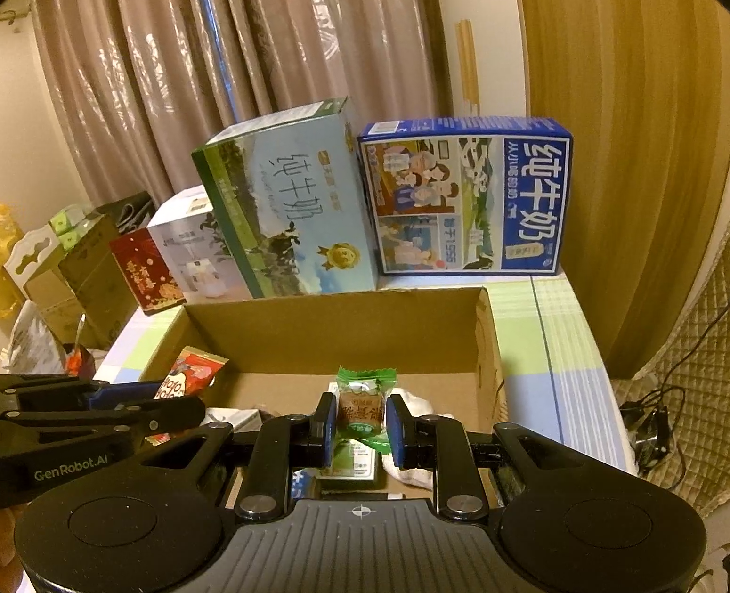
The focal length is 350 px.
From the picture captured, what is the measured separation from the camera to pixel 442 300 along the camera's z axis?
0.328 metres

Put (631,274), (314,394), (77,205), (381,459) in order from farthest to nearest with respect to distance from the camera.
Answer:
1. (77,205)
2. (631,274)
3. (314,394)
4. (381,459)

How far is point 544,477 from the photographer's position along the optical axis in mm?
59

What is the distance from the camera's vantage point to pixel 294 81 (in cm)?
113.7

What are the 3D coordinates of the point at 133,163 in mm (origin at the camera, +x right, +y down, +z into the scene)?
(-1106, -658, 1340)

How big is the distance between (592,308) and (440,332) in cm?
52.7

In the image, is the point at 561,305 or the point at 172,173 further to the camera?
the point at 172,173

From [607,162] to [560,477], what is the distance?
0.608 metres

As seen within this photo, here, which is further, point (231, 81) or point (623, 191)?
point (231, 81)

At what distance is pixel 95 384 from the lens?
15.4 centimetres

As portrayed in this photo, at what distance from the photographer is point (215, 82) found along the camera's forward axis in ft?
3.590

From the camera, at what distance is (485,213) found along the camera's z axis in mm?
459

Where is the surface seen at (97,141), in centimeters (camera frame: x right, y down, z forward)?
(-136.3, -82.3, 128.5)

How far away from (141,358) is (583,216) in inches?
32.16

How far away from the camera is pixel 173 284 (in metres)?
0.577

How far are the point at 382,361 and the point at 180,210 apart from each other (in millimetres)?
377

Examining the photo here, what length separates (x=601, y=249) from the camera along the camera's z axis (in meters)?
0.568

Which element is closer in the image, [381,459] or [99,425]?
[99,425]

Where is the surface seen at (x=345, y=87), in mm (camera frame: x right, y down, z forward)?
(-67, -758, 1116)

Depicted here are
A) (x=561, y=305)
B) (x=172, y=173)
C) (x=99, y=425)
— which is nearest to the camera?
(x=99, y=425)

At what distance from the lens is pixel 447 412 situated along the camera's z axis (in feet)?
1.197

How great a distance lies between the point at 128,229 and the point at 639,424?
5.949ft

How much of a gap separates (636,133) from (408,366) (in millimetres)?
545
